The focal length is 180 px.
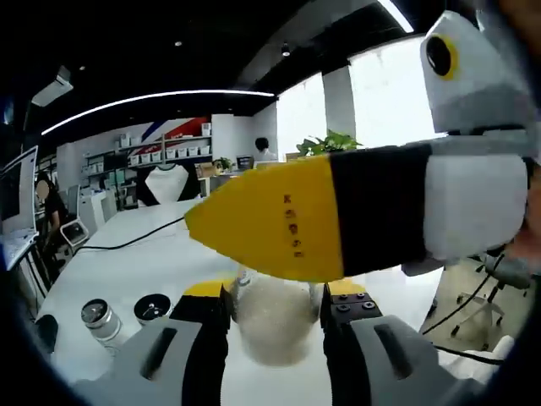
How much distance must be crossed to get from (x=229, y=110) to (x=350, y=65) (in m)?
3.814

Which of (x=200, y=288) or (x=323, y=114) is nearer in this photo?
(x=200, y=288)

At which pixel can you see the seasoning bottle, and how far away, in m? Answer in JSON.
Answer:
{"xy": [272, 326], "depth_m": 0.075}

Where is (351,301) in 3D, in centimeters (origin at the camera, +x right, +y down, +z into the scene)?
(3.8, 5.1, 7.4)

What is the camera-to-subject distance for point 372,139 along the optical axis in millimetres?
2151

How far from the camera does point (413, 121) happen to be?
1.542m

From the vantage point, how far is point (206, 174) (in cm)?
278.6

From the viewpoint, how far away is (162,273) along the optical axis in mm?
290

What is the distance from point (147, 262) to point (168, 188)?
85.8 cm

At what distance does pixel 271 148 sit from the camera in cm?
451.0

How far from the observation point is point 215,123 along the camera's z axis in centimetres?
460.4

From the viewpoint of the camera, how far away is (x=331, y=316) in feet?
0.220

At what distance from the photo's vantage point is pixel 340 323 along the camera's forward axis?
0.198ft

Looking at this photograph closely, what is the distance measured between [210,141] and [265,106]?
181.7cm

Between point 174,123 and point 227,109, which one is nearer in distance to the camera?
point 174,123

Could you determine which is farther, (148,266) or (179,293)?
(148,266)

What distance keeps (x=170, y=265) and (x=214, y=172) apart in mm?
2707

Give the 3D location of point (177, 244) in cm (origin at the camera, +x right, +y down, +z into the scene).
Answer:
(-27.0, 12.0, 42.4)
